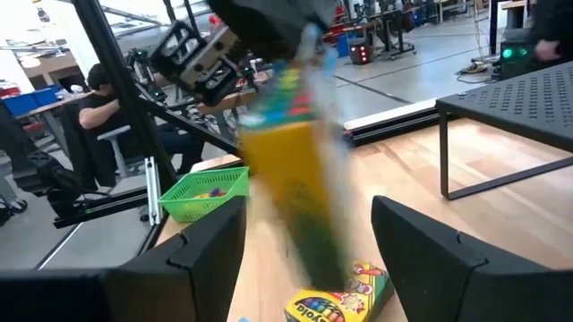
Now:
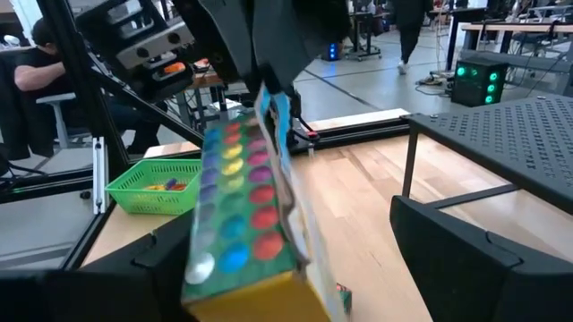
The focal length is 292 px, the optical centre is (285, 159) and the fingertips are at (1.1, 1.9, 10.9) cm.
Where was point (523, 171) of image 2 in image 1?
[559, 131]
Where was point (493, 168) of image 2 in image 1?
[527, 134]
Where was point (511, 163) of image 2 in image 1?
[545, 125]
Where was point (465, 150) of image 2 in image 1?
[495, 121]
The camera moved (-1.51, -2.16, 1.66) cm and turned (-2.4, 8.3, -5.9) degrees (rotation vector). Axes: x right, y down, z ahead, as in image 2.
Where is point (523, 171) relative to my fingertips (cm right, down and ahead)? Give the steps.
Match in image 1: (559, 131)
Lens distortion: small
With the camera's turn undone = (559, 131) rotated by (2.4, -8.3, 5.9) degrees = (491, 146)
Parallax in x = 491 - 523 = -32 px
Pixels from centre = 491 - 285 = 206 px
Depth = (focal length · move right - pixels from centre · move ahead) / parallax = (292 · (-1.51) - 206 · 1.66) / (-32) = (-440.92 - 341.96) / (-32) = -782.88 / (-32) = 24.5 cm
Right of the camera ≈ 20.2 cm
Down from the camera ≈ 1.0 cm
Offset = (right, down, depth) - fingertips = (20.2, 1.0, 24.5) - (1.1, 1.9, 10.9) = (19.1, -0.9, 13.6) cm
Between the fingers? no
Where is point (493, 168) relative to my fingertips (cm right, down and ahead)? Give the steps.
Match in image 1: (527, 134)
Lens distortion: small
With the camera's turn undone = (527, 134) rotated by (2.4, -8.3, 5.9) degrees = (465, 145)
Parallax in x = 465 - 493 = -28 px
Pixels from centre = 465 - 285 = 180 px
Depth = (focal length · move right - pixels from centre · move ahead) / parallax = (292 · (-1.51) - 180 · 1.66) / (-28) = (-440.92 - 298.8) / (-28) = -739.72 / (-28) = 26.4 cm
Right of the camera ≈ 19.1 cm
Down from the camera ≈ 0.9 cm
Offset = (right, down, depth) - fingertips = (19.1, 0.9, 26.4) - (1.1, 1.9, 10.9) = (18.0, -1.0, 15.5) cm
Between the fingers? no
